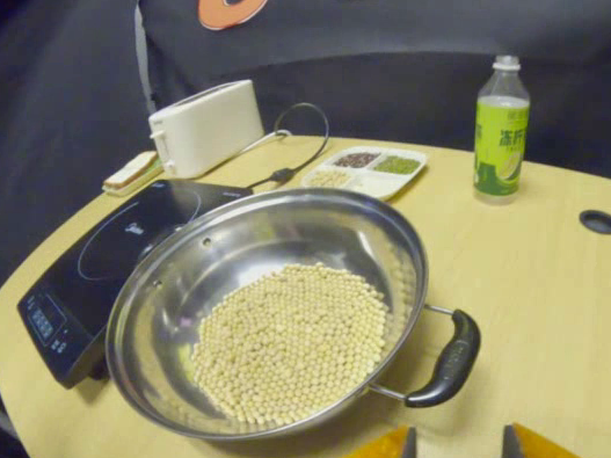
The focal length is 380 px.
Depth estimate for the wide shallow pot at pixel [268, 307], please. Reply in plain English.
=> The estimated depth of the wide shallow pot at pixel [268, 307] from the camera is 34 centimetres.
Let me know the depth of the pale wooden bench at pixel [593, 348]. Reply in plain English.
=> From where the picture was taken, the pale wooden bench at pixel [593, 348] is about 22 centimetres away.
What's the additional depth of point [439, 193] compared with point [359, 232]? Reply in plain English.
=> Compared with point [359, 232], point [439, 193] is farther from the lens by 14 centimetres.
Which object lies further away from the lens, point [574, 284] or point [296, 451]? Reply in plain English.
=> Between point [574, 284] and point [296, 451], the object deeper in the scene is point [574, 284].
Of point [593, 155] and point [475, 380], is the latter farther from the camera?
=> No
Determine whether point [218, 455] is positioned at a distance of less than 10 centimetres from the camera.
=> No
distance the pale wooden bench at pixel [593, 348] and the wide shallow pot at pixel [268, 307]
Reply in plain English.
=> Going straight from the pale wooden bench at pixel [593, 348] to the wide shallow pot at pixel [268, 307] covers 29 centimetres.
